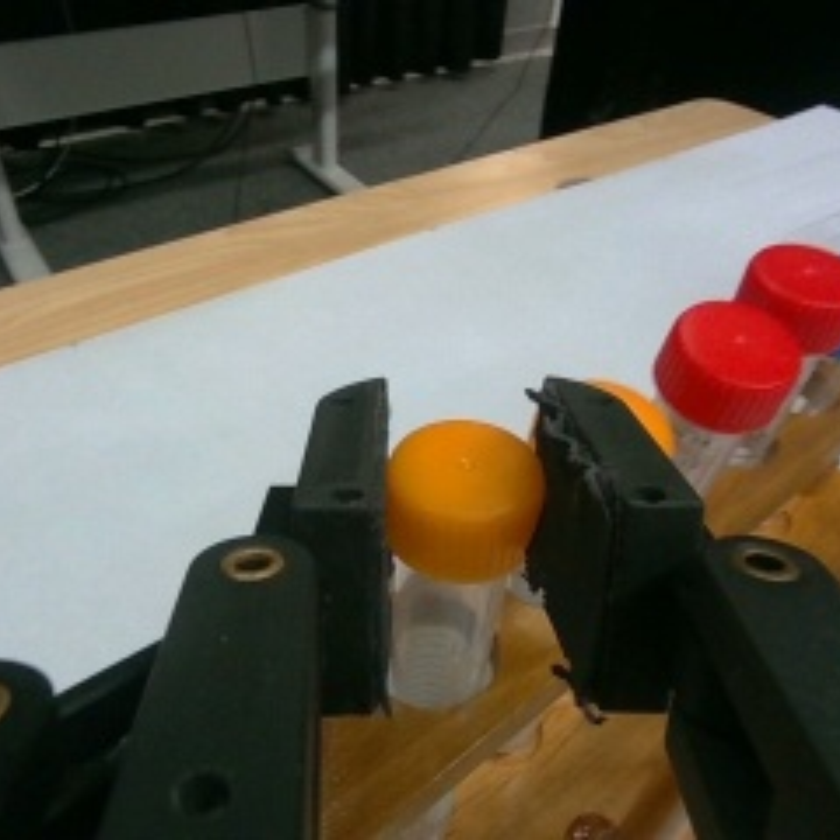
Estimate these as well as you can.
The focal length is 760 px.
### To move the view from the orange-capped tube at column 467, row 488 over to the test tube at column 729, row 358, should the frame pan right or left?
Right

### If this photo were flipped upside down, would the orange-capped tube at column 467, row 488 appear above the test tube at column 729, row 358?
Yes

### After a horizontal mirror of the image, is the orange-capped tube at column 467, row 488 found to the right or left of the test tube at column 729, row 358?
Right

